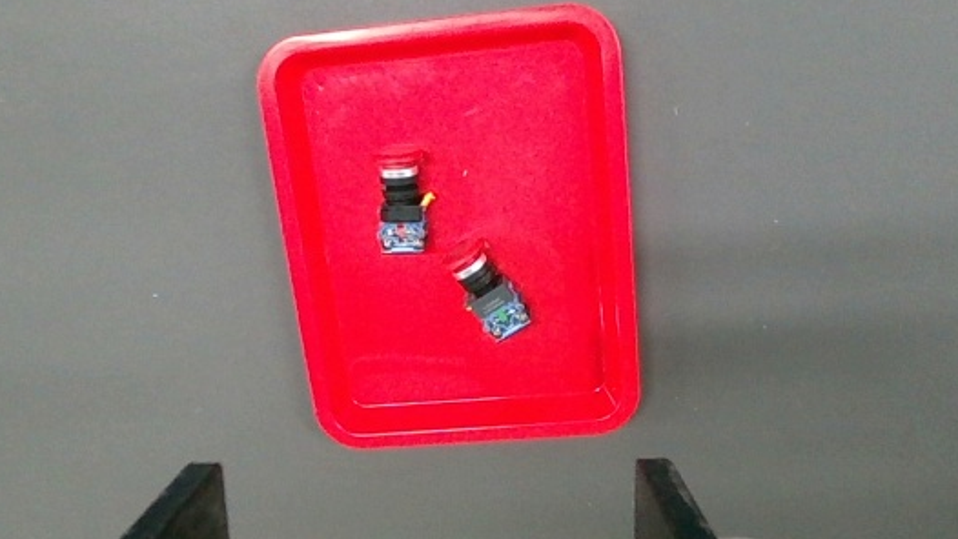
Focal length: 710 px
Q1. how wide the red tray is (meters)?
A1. 0.266

